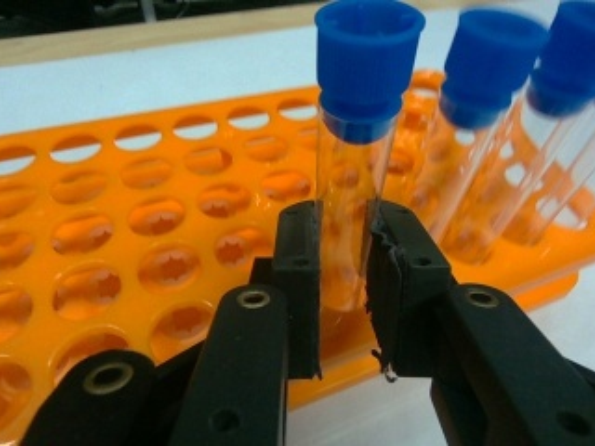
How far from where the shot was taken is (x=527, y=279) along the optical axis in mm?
129

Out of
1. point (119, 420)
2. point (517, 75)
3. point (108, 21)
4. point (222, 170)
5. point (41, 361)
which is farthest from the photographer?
point (108, 21)

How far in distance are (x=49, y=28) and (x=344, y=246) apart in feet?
6.079

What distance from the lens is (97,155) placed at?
0.153m

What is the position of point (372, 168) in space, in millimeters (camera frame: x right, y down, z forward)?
(13, -10, 72)

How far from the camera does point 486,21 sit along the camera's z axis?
0.073 meters

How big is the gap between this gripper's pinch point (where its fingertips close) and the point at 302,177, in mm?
46

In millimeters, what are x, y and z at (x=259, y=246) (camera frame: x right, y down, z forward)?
(-12, 8, 132)

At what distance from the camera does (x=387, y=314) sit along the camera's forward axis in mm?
81

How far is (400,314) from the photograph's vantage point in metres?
0.076

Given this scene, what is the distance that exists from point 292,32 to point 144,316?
30.5cm

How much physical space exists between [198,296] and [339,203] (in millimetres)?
57

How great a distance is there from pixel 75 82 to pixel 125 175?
17.1cm

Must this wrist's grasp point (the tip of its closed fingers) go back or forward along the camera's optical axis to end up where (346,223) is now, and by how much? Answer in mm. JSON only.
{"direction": "back", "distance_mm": 34}

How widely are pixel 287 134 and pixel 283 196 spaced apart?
0.033m

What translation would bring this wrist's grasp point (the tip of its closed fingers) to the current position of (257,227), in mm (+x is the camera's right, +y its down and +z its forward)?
(-25, -6, 20)

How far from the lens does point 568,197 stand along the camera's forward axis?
0.118 m

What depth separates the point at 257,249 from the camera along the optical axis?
0.434 ft

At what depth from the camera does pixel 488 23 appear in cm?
7.2

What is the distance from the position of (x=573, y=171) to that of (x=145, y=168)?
0.140 m

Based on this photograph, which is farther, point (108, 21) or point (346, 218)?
point (108, 21)

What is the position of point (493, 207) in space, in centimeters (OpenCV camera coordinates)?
(5.5, -0.4, 11.1)

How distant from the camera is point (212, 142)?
0.527 feet

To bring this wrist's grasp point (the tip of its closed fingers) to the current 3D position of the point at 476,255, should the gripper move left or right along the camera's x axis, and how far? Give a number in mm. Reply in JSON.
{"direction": "right", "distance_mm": 44}

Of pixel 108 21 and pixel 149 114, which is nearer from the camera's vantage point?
pixel 149 114

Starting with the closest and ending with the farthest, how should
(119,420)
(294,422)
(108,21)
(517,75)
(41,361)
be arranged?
(119,420) < (517,75) < (41,361) < (294,422) < (108,21)

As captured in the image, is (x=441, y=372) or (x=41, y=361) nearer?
(x=441, y=372)
